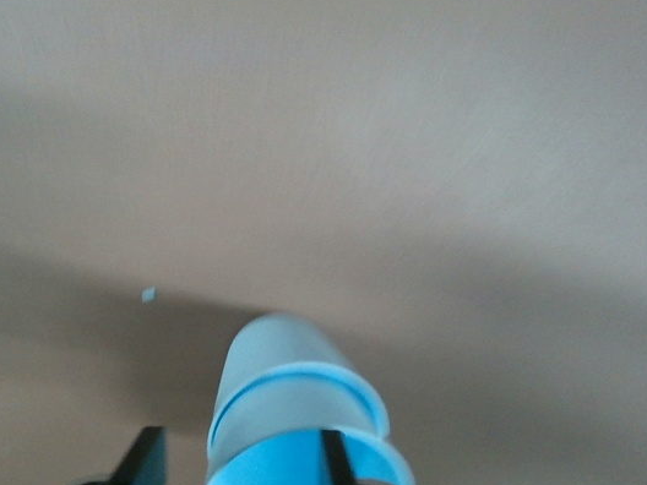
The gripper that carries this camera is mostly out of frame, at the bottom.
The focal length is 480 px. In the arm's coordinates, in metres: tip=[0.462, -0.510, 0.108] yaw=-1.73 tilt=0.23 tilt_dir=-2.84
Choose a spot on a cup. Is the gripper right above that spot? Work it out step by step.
Cup: pixel (278, 360)
Spot straight below the gripper: (233, 367)
Error right in the picture ≈ 0.018 m
Error up in the picture ≈ 0.021 m
Picture right, in the arm's axes = (cos(yaw), sin(yaw)) = (cos(-1.73), sin(-1.73)) = (-0.159, -0.987)
Picture up, in the arm's axes = (-sin(yaw), cos(yaw)) = (0.987, -0.159)
Move = error right × picture right + error up × picture up = 0.018 × (-0.159, -0.987) + 0.021 × (0.987, -0.159) = (0.018, -0.021) m
Target = tip + move = (0.462, -0.510) + (0.018, -0.021) = (0.480, -0.531) m
Length of the move = √(0.018² + (-0.021)²) = 0.028 m
Lined up (within 0.02 m)? 0.028 ≥ 0.02, so no
